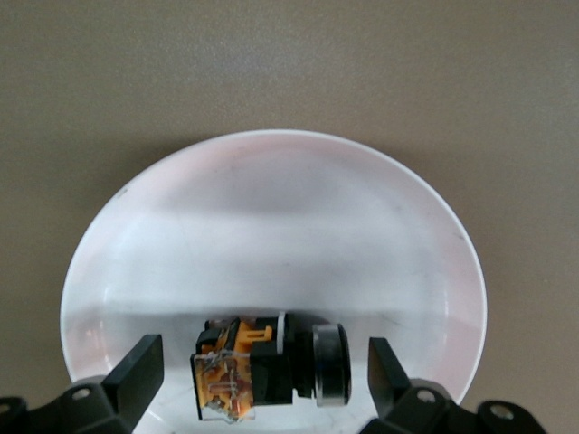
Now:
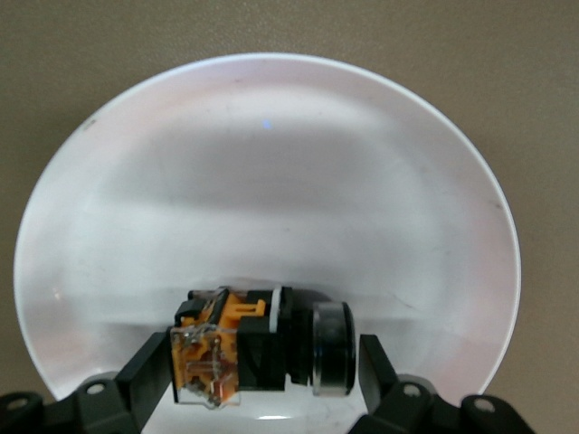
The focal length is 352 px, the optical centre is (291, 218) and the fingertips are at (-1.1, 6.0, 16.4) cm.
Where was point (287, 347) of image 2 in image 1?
[292, 365]
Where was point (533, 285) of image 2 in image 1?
[502, 298]
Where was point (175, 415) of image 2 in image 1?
[198, 430]
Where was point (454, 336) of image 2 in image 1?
[437, 346]
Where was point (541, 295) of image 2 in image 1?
[510, 307]
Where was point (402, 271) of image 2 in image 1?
[387, 293]
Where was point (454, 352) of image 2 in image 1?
[439, 359]
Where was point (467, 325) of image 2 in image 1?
[447, 336]
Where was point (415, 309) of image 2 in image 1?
[401, 325]
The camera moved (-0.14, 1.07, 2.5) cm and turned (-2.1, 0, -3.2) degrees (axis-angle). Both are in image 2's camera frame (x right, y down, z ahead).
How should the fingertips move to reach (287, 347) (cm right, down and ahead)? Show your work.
Match in image 1: (292, 365)
Lens distortion: small
With the camera's turn undone = (292, 365) rotated by (2.1, 0, 3.2) degrees = (284, 350)
Parallax in x = 284 - 287 = -3 px, too small to triangulate
Estimated depth ≈ 12.7 cm
Right of the camera = (x - centre x) · depth / focal length = (287 - 291) · 12.7 / 352 = -0.1 cm
Down from the camera = (y - centre y) · depth / focal length = (347 - 218) · 12.7 / 352 = 4.7 cm
Offset = (right, down, depth) - fingertips = (-0.1, 4.7, 12.7) - (-1.1, 6.0, 16.4) = (1.0, -1.3, -3.7) cm
Between the fingers? maybe
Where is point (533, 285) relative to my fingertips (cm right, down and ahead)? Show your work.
Match in image 1: (502, 298)
Lens distortion: small
With the camera's turn undone = (502, 298) rotated by (2.1, 0, 3.2) degrees = (496, 296)
Parallax in x = 496 - 533 = -37 px
Pixels from centre = 496 - 291 = 205 px
Depth = (focal length · move right - pixels from centre · move ahead) / parallax = (352 · (-0.14) - 205 · 2.5) / (-37) = (-49.28 - 512.5) / (-37) = -561.78 / (-37) = 15.2 cm
Right of the camera ≈ 10.6 cm
Down from the camera ≈ 2.9 cm
Offset = (right, down, depth) - fingertips = (10.6, 2.9, 15.2) - (-1.1, 6.0, 16.4) = (11.7, -3.1, -1.2) cm
Between the fingers? no
